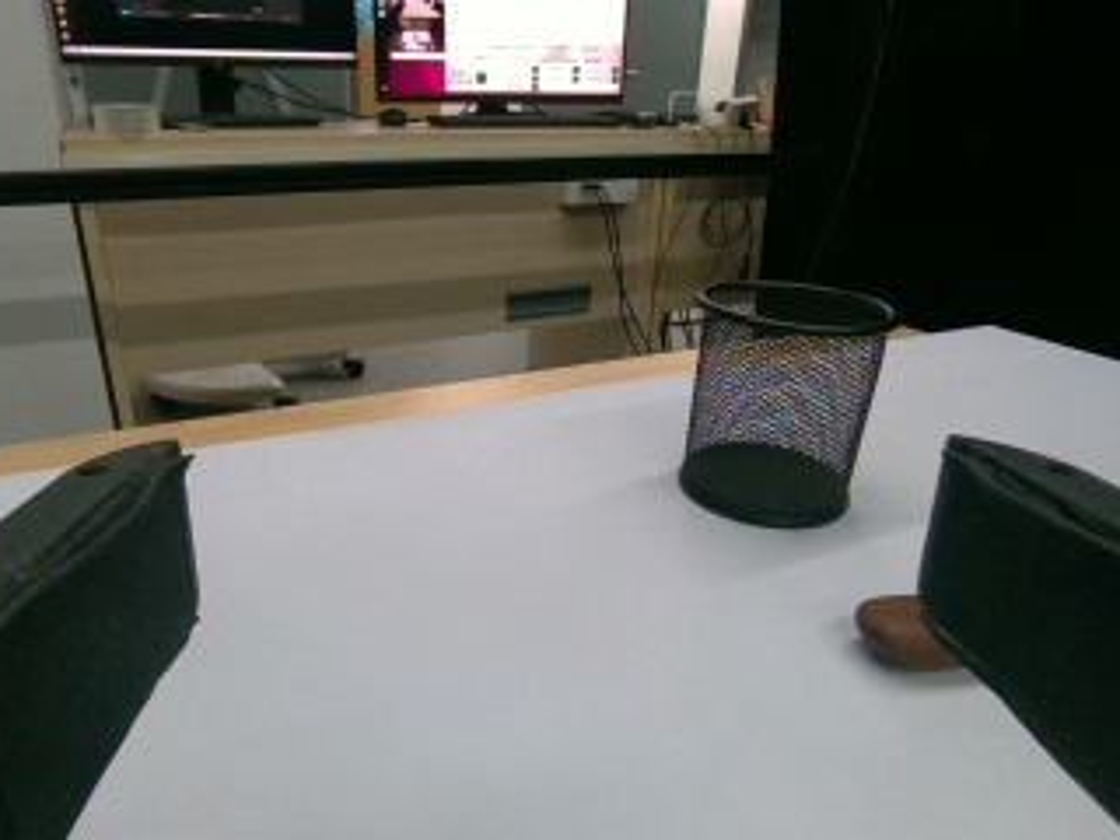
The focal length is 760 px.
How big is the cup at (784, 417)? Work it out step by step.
Physical size ~ 12.3 cm
Endpoints: (772, 527), (799, 283)
Size in the image = sqrt((799 - 772)**2 + (527 - 283)**2) = 245 px
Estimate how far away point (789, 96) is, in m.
1.320
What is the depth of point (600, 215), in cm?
162.8
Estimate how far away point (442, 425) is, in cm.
46.4
